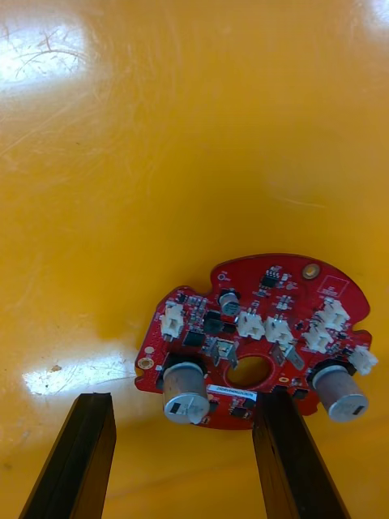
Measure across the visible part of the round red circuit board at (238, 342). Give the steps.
True span ~ 9.1 cm
Opposite edges: (139, 349), (370, 334)
Span in the image = sqrt((370 - 139)**2 + (349 - 334)**2) = 231 px
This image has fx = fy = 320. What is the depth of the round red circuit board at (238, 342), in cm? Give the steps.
Distance from the camera = focal length * true span / span in the image = 320 * 9.1 / 231 = 12.6 cm
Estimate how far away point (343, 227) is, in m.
0.123
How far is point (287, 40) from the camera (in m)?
0.099
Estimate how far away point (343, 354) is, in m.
0.128
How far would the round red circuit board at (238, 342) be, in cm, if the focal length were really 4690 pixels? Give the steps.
Distance from the camera = focal length * true span / span in the image = 4690 * 9.1 / 231 = 184.8 cm
